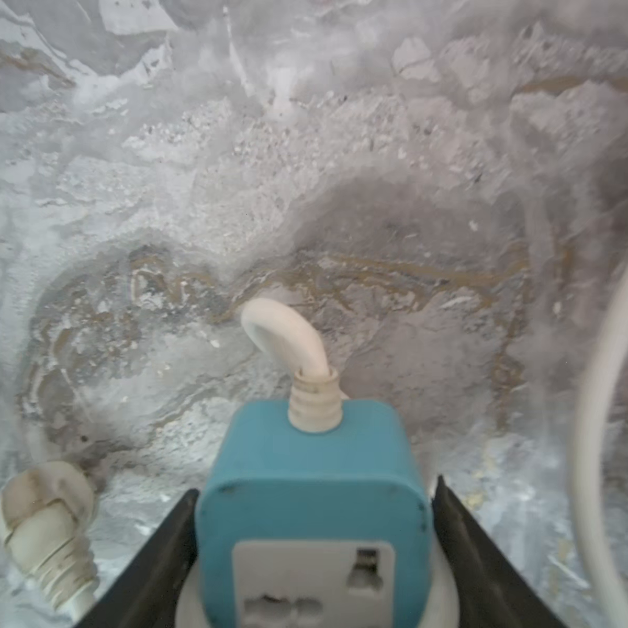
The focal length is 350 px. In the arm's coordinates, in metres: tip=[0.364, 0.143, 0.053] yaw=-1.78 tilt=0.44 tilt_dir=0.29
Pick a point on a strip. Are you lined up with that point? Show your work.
Strip: at (311, 478)
Spot straight below the gripper: (322, 509)
Offset right in the picture ~ 0.003 m
Offset up in the picture ~ 0.022 m
Picture right, in the arm's axes = (cos(yaw), sin(yaw)) = (cos(-1.78), sin(-1.78)) = (-0.208, -0.978)
Picture up, in the arm's axes = (-sin(yaw), cos(yaw)) = (0.978, -0.208)
Move = offset right * picture right + offset up * picture up = 0.003 * (-0.208, -0.978) + 0.022 * (0.978, -0.208) = (0.021, -0.008) m
Goal = tip + move = (0.364, 0.143) + (0.021, -0.008) = (0.385, 0.135) m
Length of the move = sqrt(0.021**2 + (-0.008)**2) = 0.022 m
Lined up (within 0.02 m)? 0.022 >= 0.02, so no
